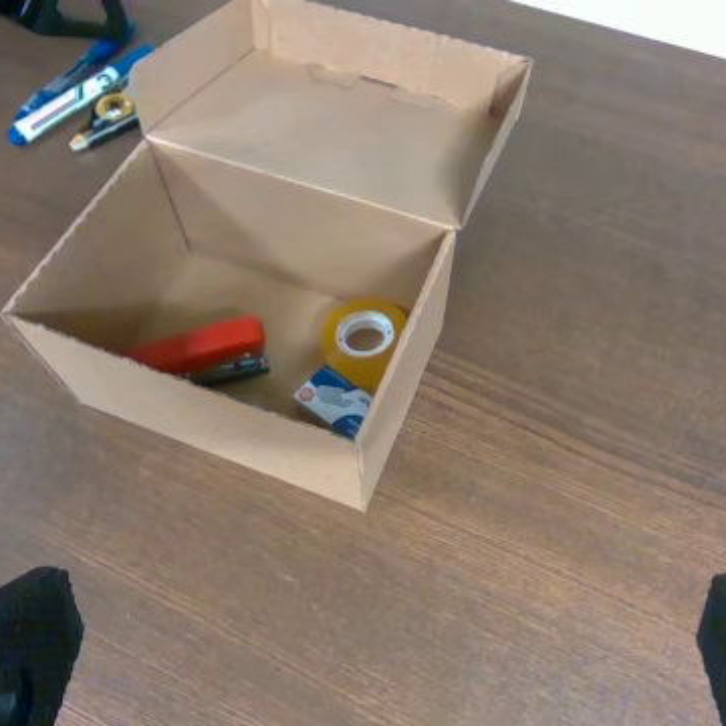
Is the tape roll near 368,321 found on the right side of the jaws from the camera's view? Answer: No
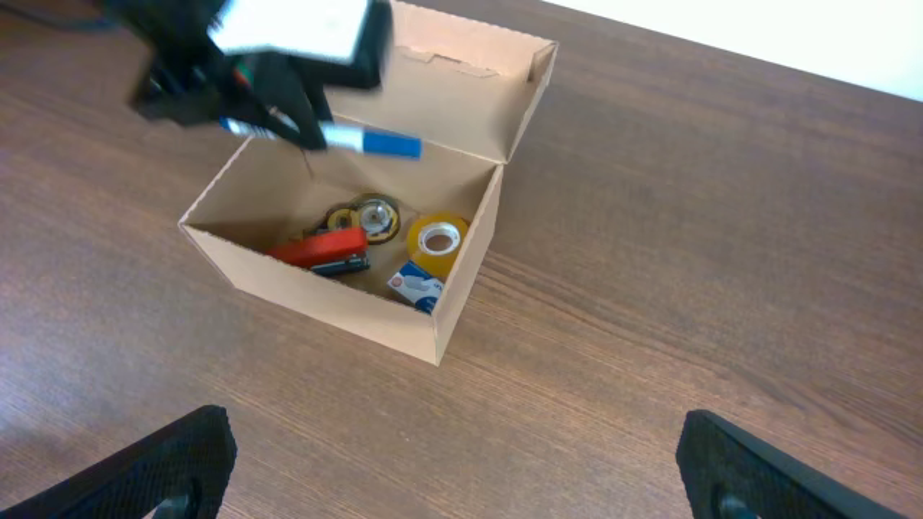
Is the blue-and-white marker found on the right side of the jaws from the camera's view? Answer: No
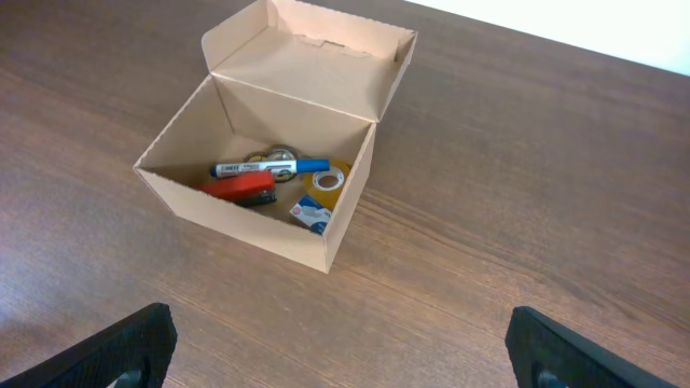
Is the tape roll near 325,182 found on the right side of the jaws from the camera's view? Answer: No
